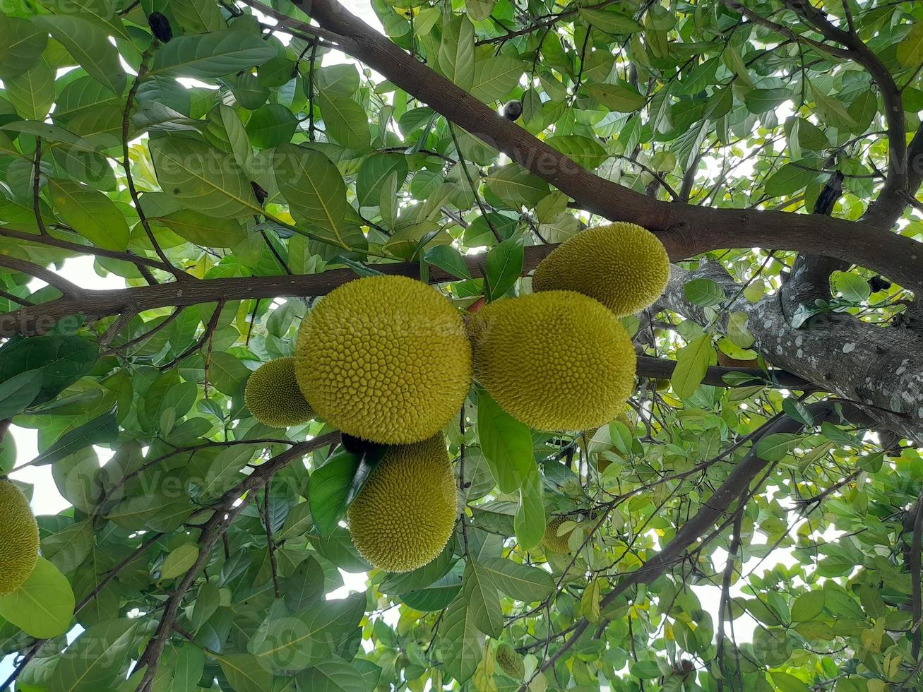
How wide is the large green leaf at (203,177) where the fingers would close on it?
Options: 16.6 centimetres | 34.7 centimetres | 3.8 centimetres | 8.0 centimetres
Answer: 8.0 centimetres
If I drew a straight line from the large green leaf at (203,177) to the pale yellow-green fruit at (385,359), how long would it be?
Options: 34.2 centimetres | 53.6 centimetres
Answer: 34.2 centimetres
Find the true width of the pale yellow-green fruit at (385,359).
Options: 32.8 centimetres | 20.0 centimetres | 7.5 centimetres | 12.2 centimetres
Answer: 20.0 centimetres
From this vantage point, how far off is the pale yellow-green fruit at (385,359)?
Options: 71.8 centimetres | 50.3 centimetres | 102.5 centimetres
Answer: 71.8 centimetres
